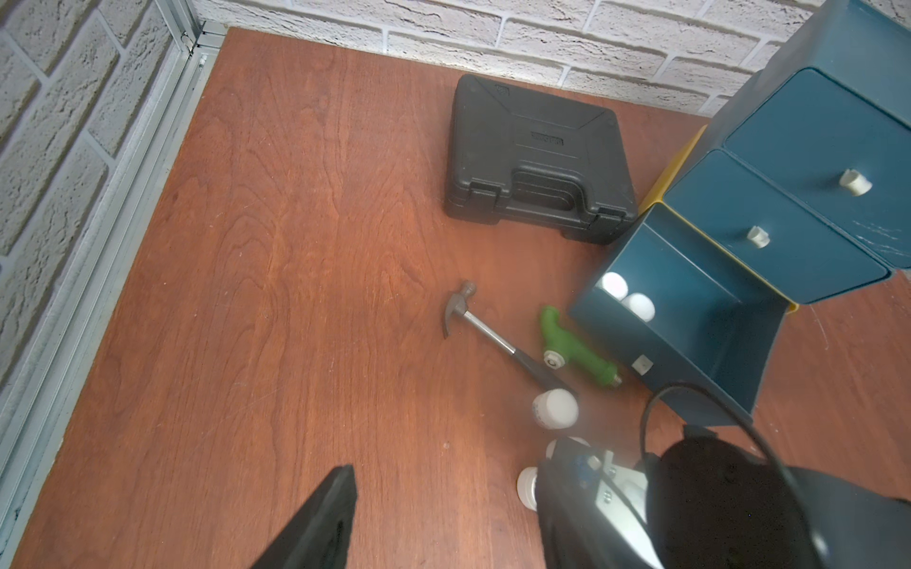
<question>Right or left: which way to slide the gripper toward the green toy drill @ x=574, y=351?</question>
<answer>right</answer>
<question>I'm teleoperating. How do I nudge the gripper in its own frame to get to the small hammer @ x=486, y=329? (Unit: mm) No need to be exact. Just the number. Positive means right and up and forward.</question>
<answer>+41, -104, +231</answer>
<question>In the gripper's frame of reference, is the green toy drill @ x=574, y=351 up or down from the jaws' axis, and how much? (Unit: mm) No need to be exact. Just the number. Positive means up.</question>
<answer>-125</answer>
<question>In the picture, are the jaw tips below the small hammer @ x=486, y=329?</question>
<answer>yes</answer>
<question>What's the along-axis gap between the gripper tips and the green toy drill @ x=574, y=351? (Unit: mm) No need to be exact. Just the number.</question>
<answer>222</answer>
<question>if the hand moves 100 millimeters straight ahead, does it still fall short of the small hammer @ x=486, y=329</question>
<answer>yes</answer>
